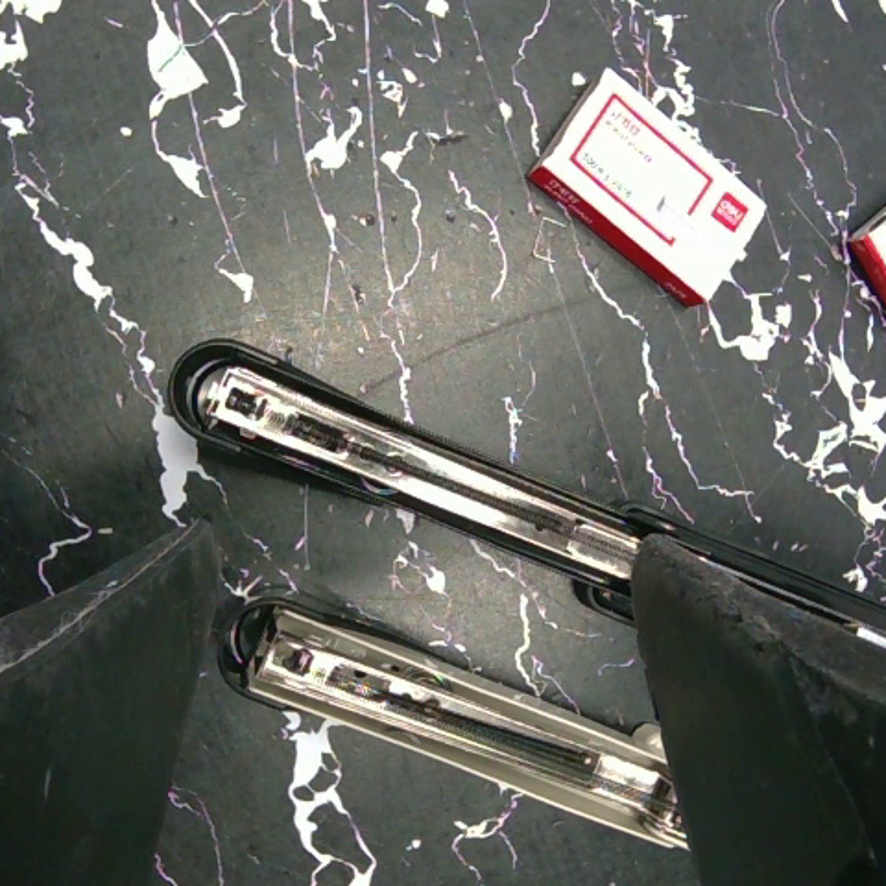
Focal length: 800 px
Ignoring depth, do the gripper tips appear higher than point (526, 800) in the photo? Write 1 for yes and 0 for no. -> 1
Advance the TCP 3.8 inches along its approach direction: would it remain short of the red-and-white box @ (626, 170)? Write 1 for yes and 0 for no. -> 1
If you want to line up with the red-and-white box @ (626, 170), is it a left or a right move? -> right
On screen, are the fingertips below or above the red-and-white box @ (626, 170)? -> below
